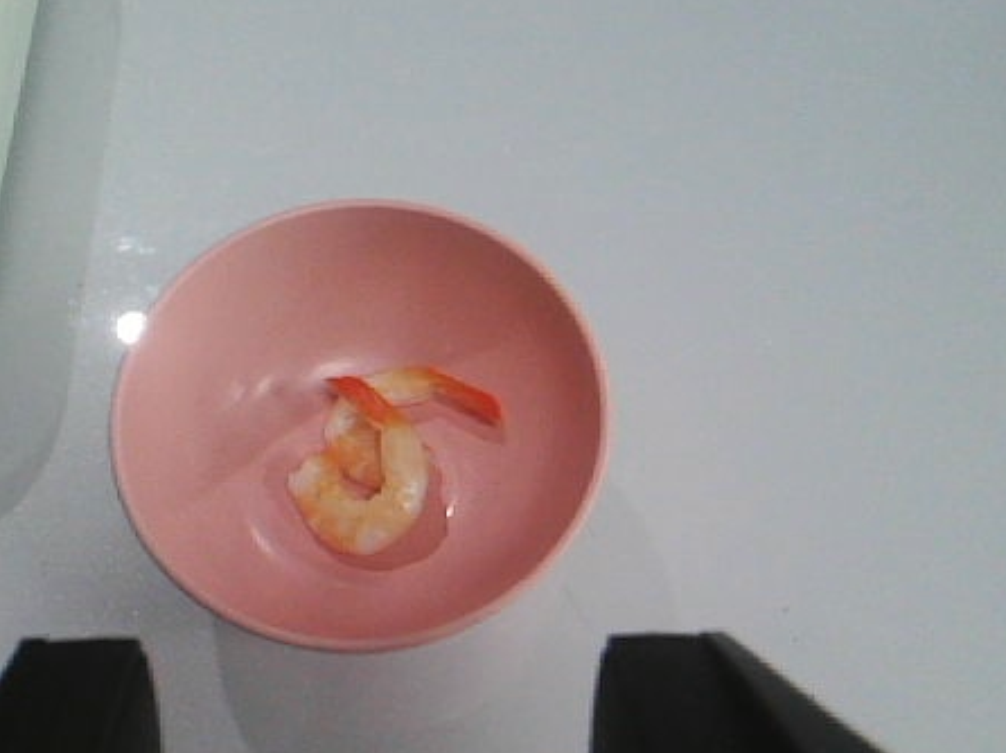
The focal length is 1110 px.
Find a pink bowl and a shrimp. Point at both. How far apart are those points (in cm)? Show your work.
Pink bowl: pixel (339, 287), depth ≈ 34.2 cm
Shrimp: pixel (353, 524), depth ≈ 33.1 cm
Offset in the image plane ≈ 7.2 cm
Depth offset = 34.2 - 33.1 = 1.1 cm
Total distance = √(offset in the image plane² + depth offset²) = √(7.2² + 1.1²) = 7.3 cm
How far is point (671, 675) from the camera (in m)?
0.104
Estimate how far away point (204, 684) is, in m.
0.331
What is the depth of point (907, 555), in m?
0.336
